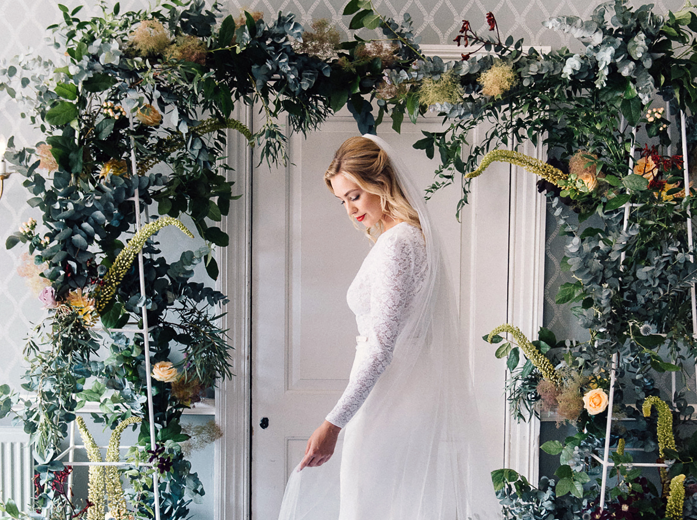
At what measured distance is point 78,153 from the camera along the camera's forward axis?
182 cm

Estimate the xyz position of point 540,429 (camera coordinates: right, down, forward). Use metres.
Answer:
(0.78, 0.69, 2.25)

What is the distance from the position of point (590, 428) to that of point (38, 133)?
7.81 feet

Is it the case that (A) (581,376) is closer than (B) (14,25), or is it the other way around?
(A) (581,376)

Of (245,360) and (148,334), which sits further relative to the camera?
(245,360)

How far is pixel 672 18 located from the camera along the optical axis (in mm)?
1737

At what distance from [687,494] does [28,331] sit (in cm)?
255

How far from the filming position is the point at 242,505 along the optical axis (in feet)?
7.51

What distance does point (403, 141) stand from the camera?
90.6 inches

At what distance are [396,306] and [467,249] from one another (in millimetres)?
801

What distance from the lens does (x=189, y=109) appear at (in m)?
1.88

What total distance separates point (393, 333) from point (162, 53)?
1.14 metres

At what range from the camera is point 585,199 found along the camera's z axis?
200 centimetres

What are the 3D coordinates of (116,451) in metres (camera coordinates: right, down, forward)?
(-0.80, 0.66, 1.98)

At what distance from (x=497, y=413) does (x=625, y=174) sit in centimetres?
104

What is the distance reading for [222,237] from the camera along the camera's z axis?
2000 mm

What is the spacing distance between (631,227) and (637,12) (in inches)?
26.5

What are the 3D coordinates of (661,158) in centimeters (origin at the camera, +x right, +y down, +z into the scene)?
(108, -35, 192)

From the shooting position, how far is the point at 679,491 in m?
1.86

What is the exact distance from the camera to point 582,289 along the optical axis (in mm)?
1937

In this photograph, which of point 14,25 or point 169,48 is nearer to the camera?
point 169,48
